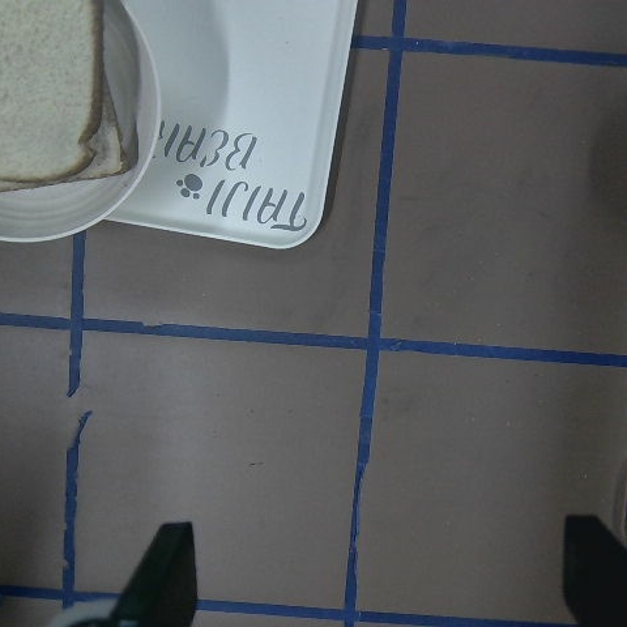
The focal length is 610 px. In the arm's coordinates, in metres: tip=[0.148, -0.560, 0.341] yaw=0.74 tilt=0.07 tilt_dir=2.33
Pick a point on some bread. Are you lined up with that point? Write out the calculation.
Bread: at (16, 65)
Spot straight below the gripper: (347, 366)
Error right in the image ≈ -0.222 m
Error up in the image ≈ 0.221 m
Image right, in the arm's axes = (cos(yaw), sin(yaw)) = (cos(0.74), sin(0.74)) = (0.738, 0.674)
Image up, in the arm's axes = (-sin(yaw), cos(yaw)) = (-0.674, 0.738)
Move = error right × image right + error up × image up = -0.222 × (0.738, 0.674) + 0.221 × (-0.674, 0.738) = (-0.313, 0.013) m
Goal = tip + move = (0.148, -0.560) + (-0.313, 0.013) = (-0.165, -0.547) m
Length of the move = √((-0.313)² + 0.013²) = 0.313 m
Lined up (within 0.02 m)? 0.313 ≥ 0.02, so no
